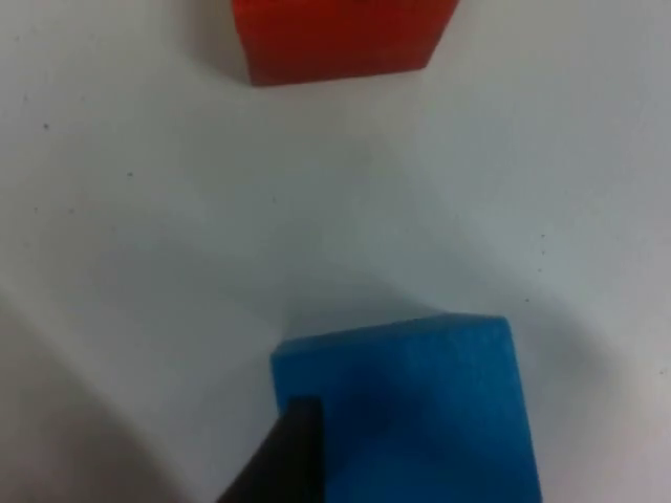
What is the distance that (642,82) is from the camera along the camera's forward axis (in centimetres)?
17.7

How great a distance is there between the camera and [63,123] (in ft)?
0.56

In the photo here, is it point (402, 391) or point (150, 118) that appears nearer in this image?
point (402, 391)

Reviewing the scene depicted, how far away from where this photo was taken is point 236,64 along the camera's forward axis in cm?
17.3

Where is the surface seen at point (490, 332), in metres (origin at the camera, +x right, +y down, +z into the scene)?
(0.028, 0.013, 0.122)

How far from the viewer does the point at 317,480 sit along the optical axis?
104mm

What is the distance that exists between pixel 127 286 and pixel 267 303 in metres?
0.04

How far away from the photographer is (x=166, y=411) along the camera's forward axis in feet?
0.55

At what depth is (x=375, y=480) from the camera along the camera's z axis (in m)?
0.12

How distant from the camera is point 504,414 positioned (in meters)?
0.12

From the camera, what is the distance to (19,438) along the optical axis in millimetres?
167

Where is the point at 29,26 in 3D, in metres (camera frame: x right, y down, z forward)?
(-0.082, -0.063, 0.172)

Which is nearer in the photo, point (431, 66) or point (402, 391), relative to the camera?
point (402, 391)

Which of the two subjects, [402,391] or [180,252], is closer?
[402,391]

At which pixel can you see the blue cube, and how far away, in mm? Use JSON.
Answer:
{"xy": [420, 402], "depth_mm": 120}

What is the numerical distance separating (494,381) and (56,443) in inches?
4.50

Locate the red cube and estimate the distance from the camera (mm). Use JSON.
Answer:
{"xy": [336, 37], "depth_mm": 150}

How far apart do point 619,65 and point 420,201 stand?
6.6 cm
